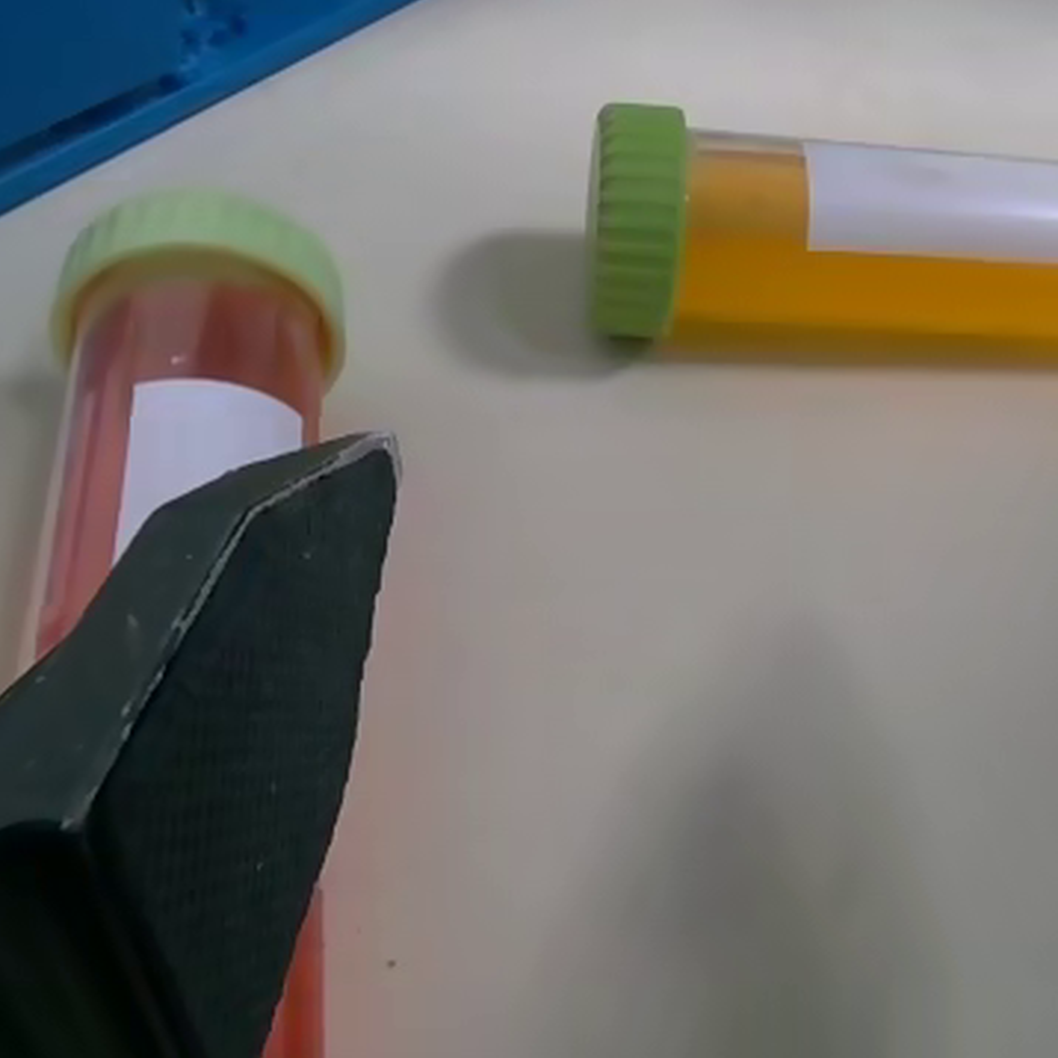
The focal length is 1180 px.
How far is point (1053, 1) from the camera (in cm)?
27.3
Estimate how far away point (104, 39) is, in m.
0.19
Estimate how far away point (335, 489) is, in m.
0.09
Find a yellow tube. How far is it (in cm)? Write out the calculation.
Position in the image: (932, 243)
Edge pixels: (953, 343), (976, 158)
Size in the image = √((976 - 953)² + (343 - 158)²) = 186 px
Real size ≈ 2.8 cm
Distance = focal length · real size / size in the image = 1180 · 2.8 / 186 = 17.8 cm
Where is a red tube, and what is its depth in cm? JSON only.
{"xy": [166, 435], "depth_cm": 12.3}
